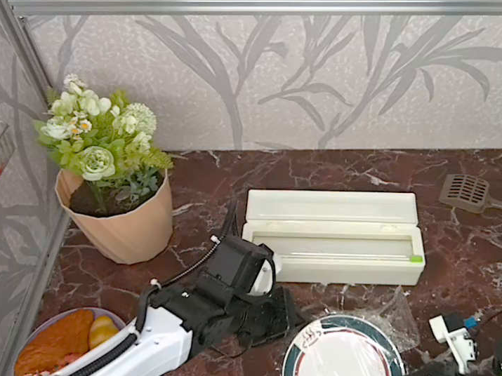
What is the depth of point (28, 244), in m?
1.07
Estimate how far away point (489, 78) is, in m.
1.12
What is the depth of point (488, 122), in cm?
122.3
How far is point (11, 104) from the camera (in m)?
1.01
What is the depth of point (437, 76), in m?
1.12
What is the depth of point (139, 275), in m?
1.02
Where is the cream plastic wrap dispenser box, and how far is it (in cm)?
(329, 237), 97.2 cm
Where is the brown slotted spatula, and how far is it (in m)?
(470, 193), 1.122 m
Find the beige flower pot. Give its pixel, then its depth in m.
(139, 234), 0.933 m
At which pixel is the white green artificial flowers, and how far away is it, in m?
(101, 143), 0.854 m
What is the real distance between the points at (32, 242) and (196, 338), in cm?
68.1
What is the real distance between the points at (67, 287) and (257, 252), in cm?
53.7
